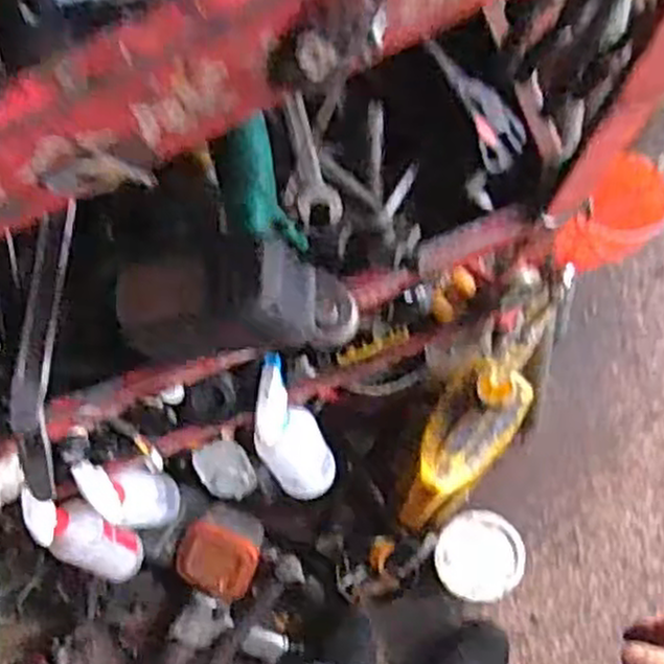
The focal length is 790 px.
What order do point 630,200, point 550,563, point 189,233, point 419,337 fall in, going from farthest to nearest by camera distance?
point 550,563, point 419,337, point 630,200, point 189,233

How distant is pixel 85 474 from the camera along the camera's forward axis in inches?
33.20

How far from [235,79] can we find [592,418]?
1.132 metres

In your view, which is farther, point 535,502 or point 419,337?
point 535,502

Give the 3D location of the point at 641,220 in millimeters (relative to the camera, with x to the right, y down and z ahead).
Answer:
(217, -74, 630)

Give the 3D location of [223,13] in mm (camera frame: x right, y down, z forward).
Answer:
(-29, -79, 216)

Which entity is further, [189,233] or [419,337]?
[419,337]

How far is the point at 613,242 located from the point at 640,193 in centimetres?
3.5

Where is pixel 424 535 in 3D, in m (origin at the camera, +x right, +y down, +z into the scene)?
(0.130, 0.296, 1.137)

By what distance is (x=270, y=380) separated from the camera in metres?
0.839

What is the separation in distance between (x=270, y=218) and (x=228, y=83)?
242 mm

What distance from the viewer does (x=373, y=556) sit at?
1164 mm

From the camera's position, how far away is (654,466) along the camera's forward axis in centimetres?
126.1

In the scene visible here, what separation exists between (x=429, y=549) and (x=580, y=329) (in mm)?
415

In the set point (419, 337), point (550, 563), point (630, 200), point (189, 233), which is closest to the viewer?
point (189, 233)

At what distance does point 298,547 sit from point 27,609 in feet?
1.522

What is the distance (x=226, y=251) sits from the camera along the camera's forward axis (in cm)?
45.7

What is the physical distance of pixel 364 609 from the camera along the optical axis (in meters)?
1.207

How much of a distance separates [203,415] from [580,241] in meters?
0.420

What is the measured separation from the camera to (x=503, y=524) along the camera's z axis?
3.744 feet

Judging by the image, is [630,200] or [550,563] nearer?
[630,200]

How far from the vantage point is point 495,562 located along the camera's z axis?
113.0cm

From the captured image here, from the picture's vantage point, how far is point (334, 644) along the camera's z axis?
1.201 meters
